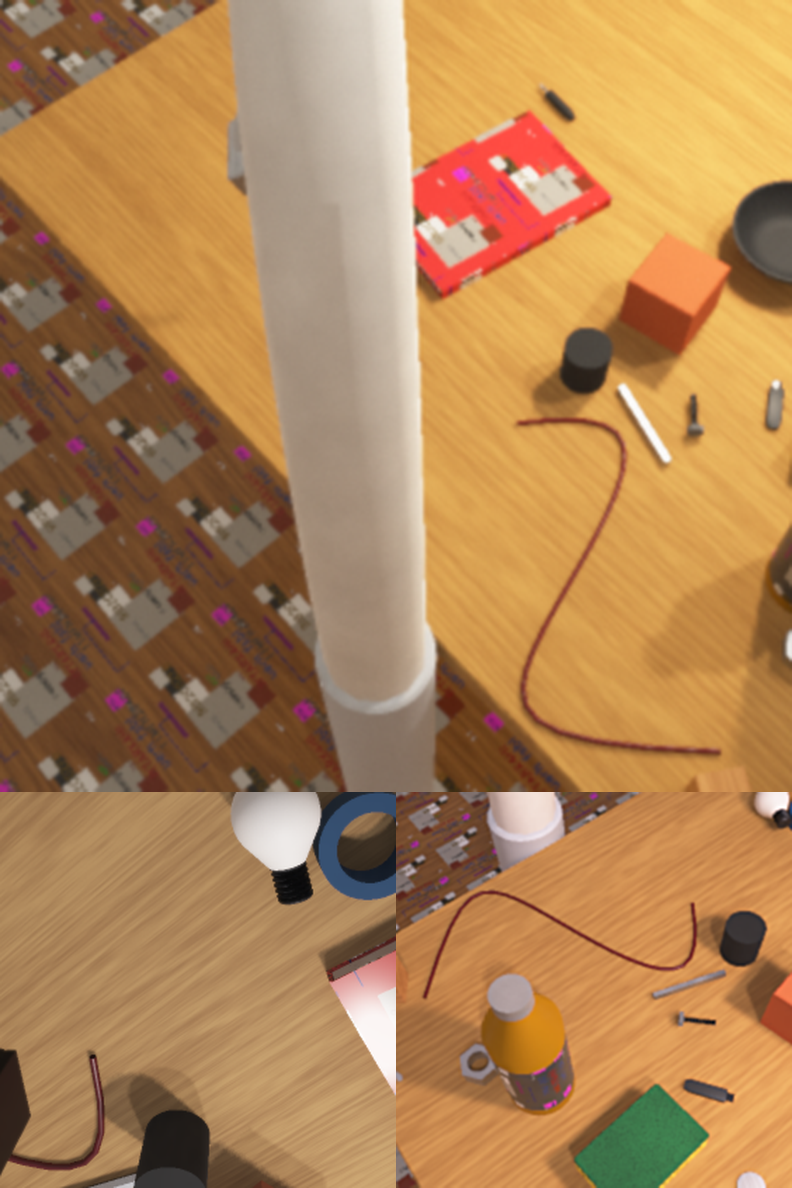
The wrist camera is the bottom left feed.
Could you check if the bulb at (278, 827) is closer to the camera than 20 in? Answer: Yes.
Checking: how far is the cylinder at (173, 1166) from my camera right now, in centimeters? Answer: 29 cm.
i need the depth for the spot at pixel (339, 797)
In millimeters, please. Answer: 225 mm.
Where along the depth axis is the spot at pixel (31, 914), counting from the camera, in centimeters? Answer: 27 cm.
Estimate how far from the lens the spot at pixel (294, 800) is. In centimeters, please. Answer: 20 cm.
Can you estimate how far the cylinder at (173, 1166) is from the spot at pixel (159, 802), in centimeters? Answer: 19 cm.
